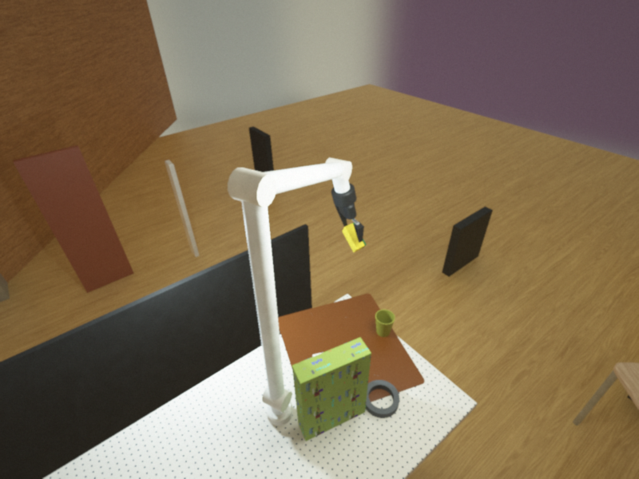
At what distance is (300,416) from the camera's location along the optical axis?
994 millimetres

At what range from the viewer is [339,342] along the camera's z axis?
130.7cm

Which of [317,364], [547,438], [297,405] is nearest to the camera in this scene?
[317,364]

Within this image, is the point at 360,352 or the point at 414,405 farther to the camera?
the point at 414,405

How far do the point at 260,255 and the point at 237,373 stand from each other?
2.153 feet

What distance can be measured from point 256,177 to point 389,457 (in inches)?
33.21

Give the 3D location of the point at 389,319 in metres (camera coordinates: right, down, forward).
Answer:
(0.251, 0.288, 1.324)

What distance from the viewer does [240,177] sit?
64.5cm

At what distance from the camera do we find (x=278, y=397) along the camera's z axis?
1013 mm

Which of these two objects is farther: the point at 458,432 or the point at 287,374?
the point at 458,432

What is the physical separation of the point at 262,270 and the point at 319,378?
324 millimetres

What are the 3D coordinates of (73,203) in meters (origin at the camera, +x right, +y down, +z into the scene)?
(-1.507, -0.217, 2.256)

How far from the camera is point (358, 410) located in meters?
1.075

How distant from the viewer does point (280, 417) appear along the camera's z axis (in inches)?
41.79

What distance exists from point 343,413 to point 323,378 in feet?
0.730

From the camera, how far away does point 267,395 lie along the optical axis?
1030mm

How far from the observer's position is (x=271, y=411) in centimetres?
107.5
